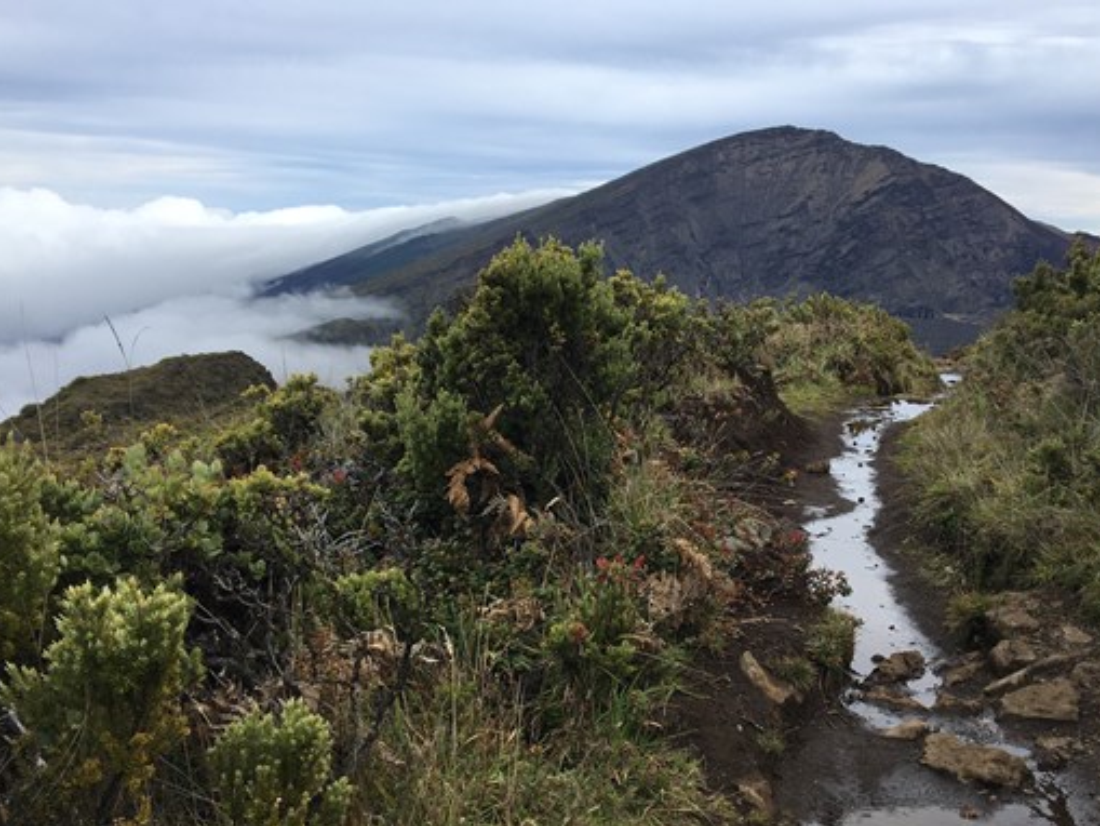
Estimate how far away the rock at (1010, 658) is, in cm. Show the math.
Edges: (989, 663), (1032, 646)
Real span ~ 33.0 cm
Span in the image = sqrt((1032 - 989)**2 + (663 - 646)**2) = 46 px
Focal length ~ 1010 px
Distance from the camera = focal length * real span / span in the image = 1010 * 33.0 / 46 = 724.6 cm
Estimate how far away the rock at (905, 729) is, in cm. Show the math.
Edges: (882, 729), (929, 729)
Real span ~ 29.2 cm
Span in the image = 929 - 882 = 47 px
Distance from the camera = focal length * real span / span in the image = 1010 * 29.2 / 47 = 627.5 cm
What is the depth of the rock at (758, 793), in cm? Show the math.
Edges: (760, 776), (760, 815)
Real span ~ 20.8 cm
Span in the image = 815 - 776 = 39 px
Distance from the camera = focal length * real span / span in the image = 1010 * 20.8 / 39 = 538.7 cm
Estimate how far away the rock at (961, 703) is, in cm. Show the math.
Edges: (934, 701), (982, 710)
Real span ~ 32.5 cm
Span in the image = sqrt((982 - 934)**2 + (710 - 701)**2) = 49 px
Distance from the camera = focal length * real span / span in the image = 1010 * 32.5 / 49 = 669.9 cm
